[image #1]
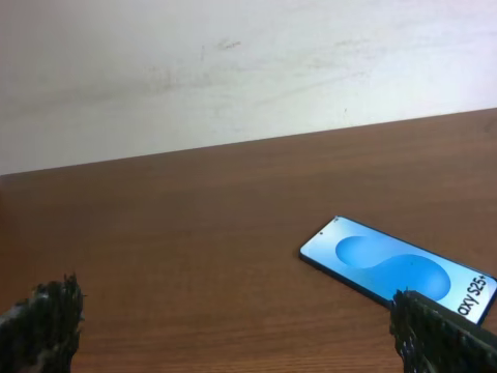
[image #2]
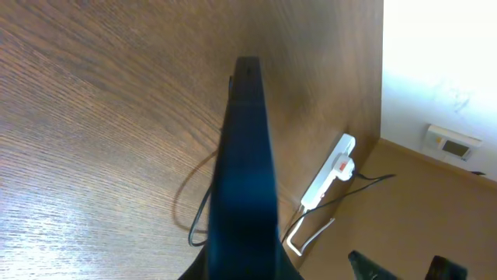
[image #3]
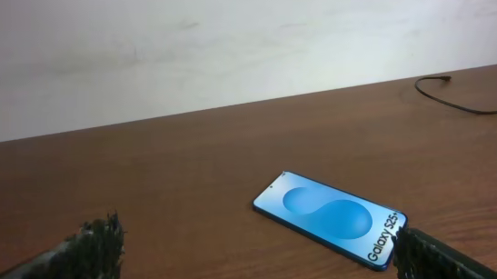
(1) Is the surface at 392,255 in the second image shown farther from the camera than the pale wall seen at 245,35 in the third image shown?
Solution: Yes
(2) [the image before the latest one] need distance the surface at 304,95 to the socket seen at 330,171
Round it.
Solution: 27 centimeters
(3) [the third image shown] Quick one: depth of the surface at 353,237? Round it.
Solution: 29 centimeters
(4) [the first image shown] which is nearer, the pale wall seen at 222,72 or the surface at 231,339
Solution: The surface at 231,339
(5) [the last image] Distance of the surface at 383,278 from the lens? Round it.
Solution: 25 centimeters
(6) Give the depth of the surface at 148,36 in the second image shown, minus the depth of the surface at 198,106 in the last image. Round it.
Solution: -44 centimeters
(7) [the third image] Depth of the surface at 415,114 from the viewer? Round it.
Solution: 49 centimeters
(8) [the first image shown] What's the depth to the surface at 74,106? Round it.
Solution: 60 centimeters
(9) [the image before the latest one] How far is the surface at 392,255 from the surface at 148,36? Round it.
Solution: 94 centimeters
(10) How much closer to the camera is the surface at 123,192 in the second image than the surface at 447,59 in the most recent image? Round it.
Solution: 39 centimeters
